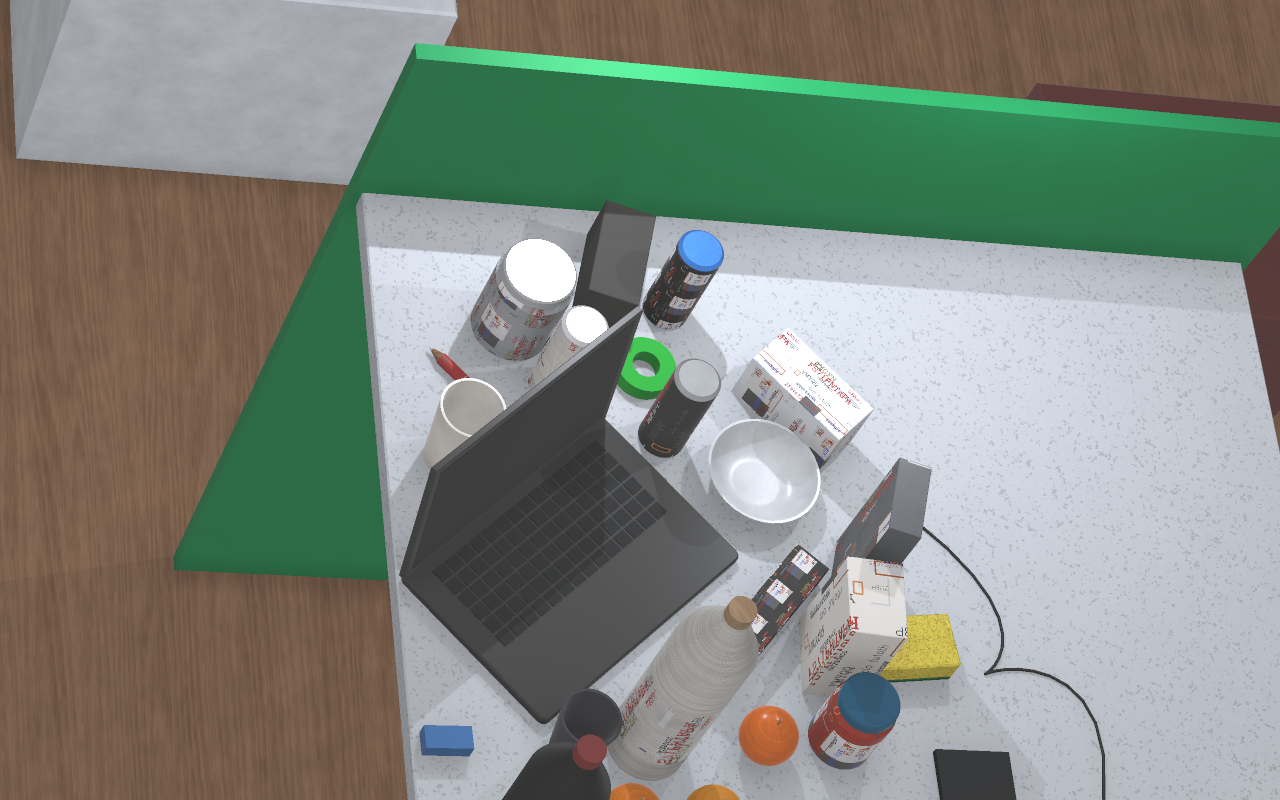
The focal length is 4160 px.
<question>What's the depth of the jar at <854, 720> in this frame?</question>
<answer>4.33 meters</answer>
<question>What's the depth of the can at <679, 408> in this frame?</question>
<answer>4.46 meters</answer>
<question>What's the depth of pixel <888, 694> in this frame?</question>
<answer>4.36 meters</answer>
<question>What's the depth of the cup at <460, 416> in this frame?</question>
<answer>4.44 meters</answer>
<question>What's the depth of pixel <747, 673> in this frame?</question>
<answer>4.16 meters</answer>
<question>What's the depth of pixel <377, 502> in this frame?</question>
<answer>5.23 meters</answer>
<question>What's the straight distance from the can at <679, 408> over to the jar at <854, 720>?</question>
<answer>0.39 meters</answer>
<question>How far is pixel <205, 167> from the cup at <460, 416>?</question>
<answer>1.31 meters</answer>
